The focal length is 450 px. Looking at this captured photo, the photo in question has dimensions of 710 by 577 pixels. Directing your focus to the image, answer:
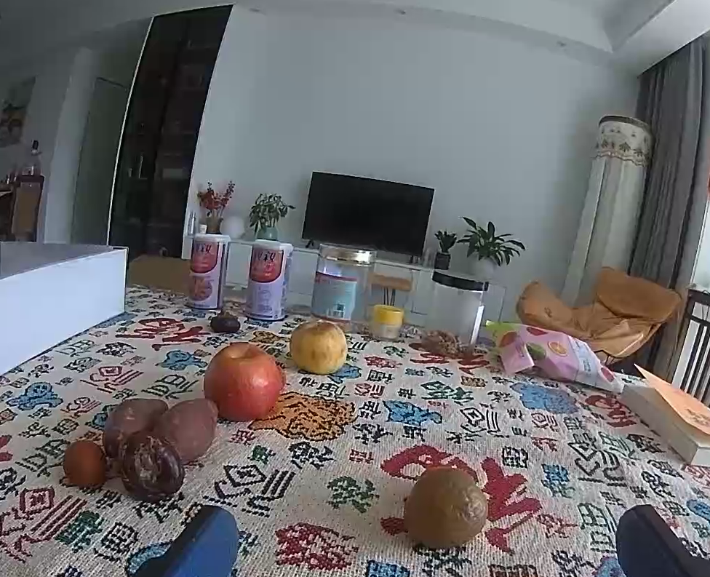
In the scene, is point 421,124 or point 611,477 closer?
point 611,477

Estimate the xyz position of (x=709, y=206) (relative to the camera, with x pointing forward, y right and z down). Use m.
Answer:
(1.935, 1.943, -0.586)

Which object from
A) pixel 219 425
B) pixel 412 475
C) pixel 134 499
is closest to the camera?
pixel 134 499

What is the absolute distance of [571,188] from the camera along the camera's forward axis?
288.8 cm

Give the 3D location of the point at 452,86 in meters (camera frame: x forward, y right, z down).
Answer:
(2.974, 0.639, -1.488)

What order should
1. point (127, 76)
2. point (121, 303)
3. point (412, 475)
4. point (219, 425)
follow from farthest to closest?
point (127, 76), point (121, 303), point (219, 425), point (412, 475)

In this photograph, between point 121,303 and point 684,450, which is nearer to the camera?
point 684,450

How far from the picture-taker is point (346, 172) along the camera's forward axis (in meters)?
3.162

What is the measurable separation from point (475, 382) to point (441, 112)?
2.867 meters

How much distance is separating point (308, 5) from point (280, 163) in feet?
4.289

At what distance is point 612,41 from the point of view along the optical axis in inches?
100.64

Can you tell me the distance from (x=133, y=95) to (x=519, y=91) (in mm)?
3049

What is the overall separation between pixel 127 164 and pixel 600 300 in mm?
3641

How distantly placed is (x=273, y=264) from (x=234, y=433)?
0.367m

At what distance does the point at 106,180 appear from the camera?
377.2cm

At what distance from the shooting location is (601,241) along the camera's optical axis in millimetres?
2583

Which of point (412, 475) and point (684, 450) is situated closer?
point (412, 475)

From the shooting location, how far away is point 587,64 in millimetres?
2774

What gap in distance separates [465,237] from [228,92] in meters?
2.120

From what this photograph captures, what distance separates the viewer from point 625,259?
99.79 inches

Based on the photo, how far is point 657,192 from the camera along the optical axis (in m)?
2.352

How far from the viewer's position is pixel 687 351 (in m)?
1.928

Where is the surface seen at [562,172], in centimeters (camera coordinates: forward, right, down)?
(288.9, 142.5, -88.8)
